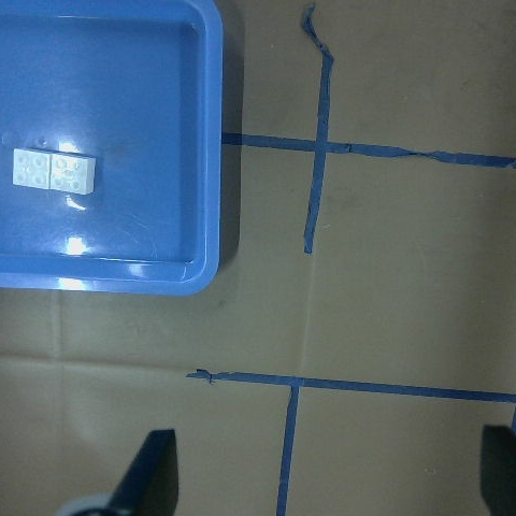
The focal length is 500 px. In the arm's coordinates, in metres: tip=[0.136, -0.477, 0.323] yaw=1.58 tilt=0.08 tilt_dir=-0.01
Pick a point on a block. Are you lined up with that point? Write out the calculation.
Block: at (30, 163)
Going straight down, the gripper lands at: (302, 253)
Gap right in the picture ≈ -0.240 m
Gap up in the picture ≈ 0.091 m
Picture right, in the arm's axes = (cos(yaw), sin(yaw)) = (cos(1.58), sin(1.58)) = (-0.009, 1.000)
Picture up, in the arm's axes = (-sin(yaw), cos(yaw)) = (-1.000, -0.009)
Move = gap right · picture right + gap up · picture up = -0.240 · (-0.009, 1.000) + 0.091 · (-1.000, -0.009) = (-0.089, -0.241) m
Goal = tip + move = (0.136, -0.477) + (-0.089, -0.241) = (0.047, -0.718) m
Distance to move = √((-0.089)² + (-0.241)²) = 0.257 m
Lined up (within 0.02 m)? 0.257 ≥ 0.02, so no
